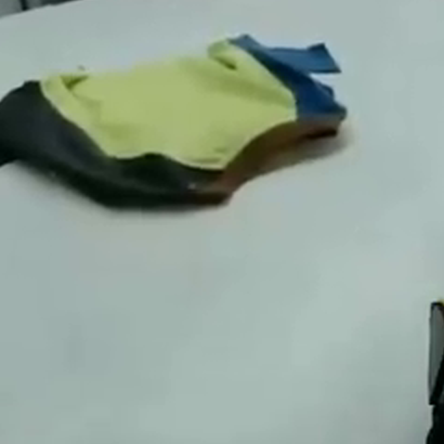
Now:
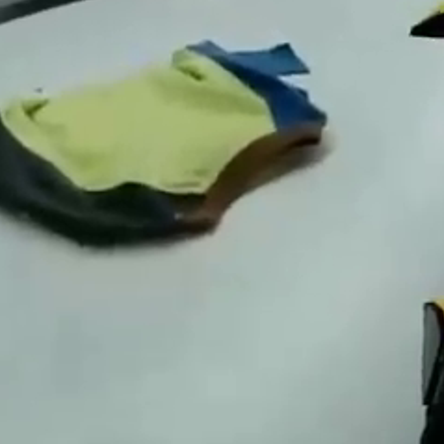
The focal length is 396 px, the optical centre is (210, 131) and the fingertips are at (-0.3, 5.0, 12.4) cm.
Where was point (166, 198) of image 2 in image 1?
[186, 170]
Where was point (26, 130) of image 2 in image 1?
[64, 101]
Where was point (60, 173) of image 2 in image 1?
[91, 141]
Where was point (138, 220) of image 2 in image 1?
[157, 187]
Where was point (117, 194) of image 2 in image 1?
[143, 163]
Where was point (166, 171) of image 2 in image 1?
[189, 147]
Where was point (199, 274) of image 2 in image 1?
[208, 240]
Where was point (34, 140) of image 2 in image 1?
[70, 110]
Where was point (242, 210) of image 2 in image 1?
[257, 189]
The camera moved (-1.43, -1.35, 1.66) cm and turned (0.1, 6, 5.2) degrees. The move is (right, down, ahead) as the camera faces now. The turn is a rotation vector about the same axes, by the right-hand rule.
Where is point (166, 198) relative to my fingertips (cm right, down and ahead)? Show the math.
Match in image 1: (186, 170)
Lens distortion: small
Without the rotation = (186, 170) rotated by (-0.1, -6, -5.2) degrees = (148, 175)
Disparity in y = 175 - 198 = -23 px
Pixels from centre = 175 - 131 = 44 px
Depth = (focal length × move down - pixels from centre × move ahead) / disparity = (396 × (-1.35) - 44 × 1.66) / (-23) = (-534.6 - 73.04) / (-23) = -607.64 / (-23) = 26.4 cm
Right of the camera = (x - centre x) × depth / focal length = (166 - 210) × 26.4 / 396 = -2.9 cm
Down from the camera = (y - centre y) × depth / focal length = (198 - 131) × 26.4 / 396 = 4.5 cm
Offset = (right, down, depth) - fingertips = (-2.9, 4.5, 26.4) - (-0.3, 5.0, 12.4) = (-2.6, -0.5, 14.0) cm
Would closing now pinch that exact spot? no
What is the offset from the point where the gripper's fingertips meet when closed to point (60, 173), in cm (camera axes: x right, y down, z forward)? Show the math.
Match in image 1: (91, 141)
Lens distortion: too large to triangulate
Depth ≈ 28.9 cm
Right of the camera ≈ -11.6 cm
Down from the camera ≈ 3.3 cm
Offset = (right, down, depth) - fingertips = (-11.6, 3.3, 28.9) - (-0.3, 5.0, 12.4) = (-11.3, -1.7, 16.5) cm
Would closing now pinch that exact spot? no
